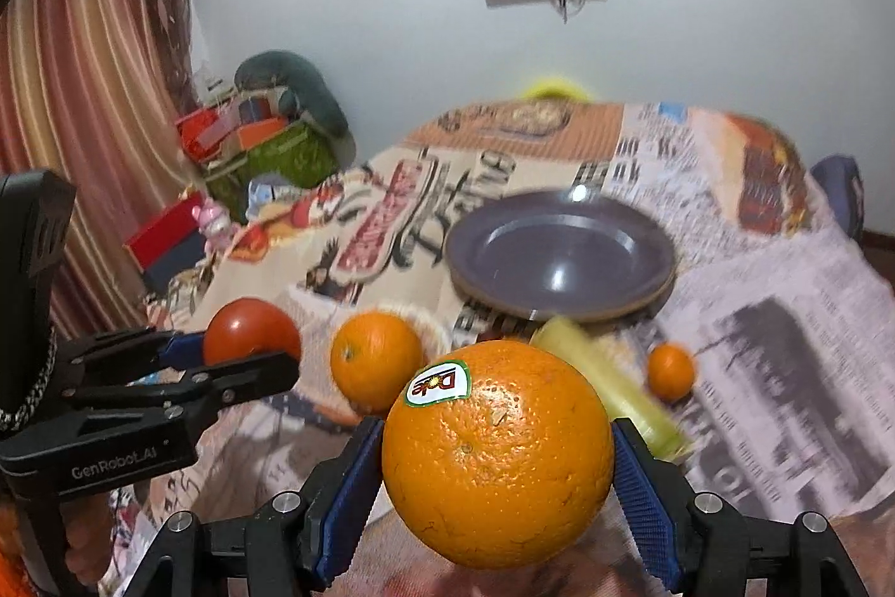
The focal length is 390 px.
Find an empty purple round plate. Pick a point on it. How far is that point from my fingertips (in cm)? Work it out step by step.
Where the fingertips would meet: pixel (496, 436), depth ~ 12.9 cm
Empty purple round plate: pixel (560, 254), depth ~ 32.8 cm
Forward = object depth - fingertip depth = 32.8 - 12.9 = 19.9 cm
Right of the fingertips ~ 5.6 cm
Down from the fingertips ~ -10.0 cm
Straight-line distance = sqrt(forward**2 + right**2 + down**2) = sqrt(19.9**2 + 5.6**2 + (-10.0)**2) = 23.0 cm
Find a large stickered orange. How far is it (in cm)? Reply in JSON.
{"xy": [498, 453], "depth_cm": 8.6}
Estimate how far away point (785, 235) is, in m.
0.31
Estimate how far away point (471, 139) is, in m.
0.55
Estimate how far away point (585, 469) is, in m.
0.09
